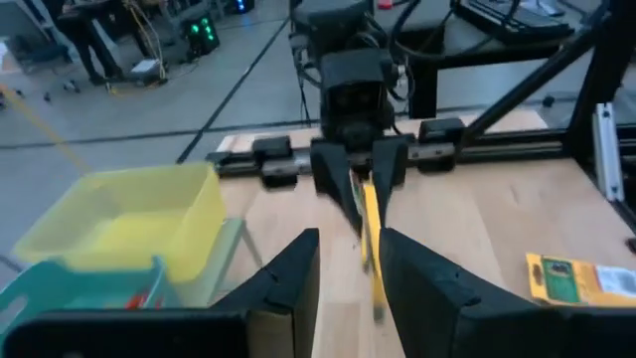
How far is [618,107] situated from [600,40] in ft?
0.763

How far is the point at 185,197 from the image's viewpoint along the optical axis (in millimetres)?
402

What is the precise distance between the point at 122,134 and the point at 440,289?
3.467 meters

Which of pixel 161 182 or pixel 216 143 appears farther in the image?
pixel 216 143

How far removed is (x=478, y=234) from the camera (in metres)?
0.478

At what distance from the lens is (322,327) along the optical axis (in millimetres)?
411

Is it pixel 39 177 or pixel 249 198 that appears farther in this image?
pixel 39 177

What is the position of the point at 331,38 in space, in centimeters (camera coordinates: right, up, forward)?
(1.0, 12.8, 28.6)

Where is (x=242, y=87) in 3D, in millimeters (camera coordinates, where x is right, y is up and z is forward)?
(-803, 983, 3320)

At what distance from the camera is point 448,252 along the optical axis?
0.465m

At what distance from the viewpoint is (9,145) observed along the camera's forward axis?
3.201 m

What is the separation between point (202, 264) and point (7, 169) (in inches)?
142.64

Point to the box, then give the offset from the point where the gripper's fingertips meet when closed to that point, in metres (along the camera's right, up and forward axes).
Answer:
(370,234), offset (0.022, -0.014, 0.097)

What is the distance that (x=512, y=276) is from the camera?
1.372ft

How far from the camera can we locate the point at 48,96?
13.674 ft

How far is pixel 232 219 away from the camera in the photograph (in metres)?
0.396

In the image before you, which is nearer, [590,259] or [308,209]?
[590,259]

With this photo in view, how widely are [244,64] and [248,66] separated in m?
0.109
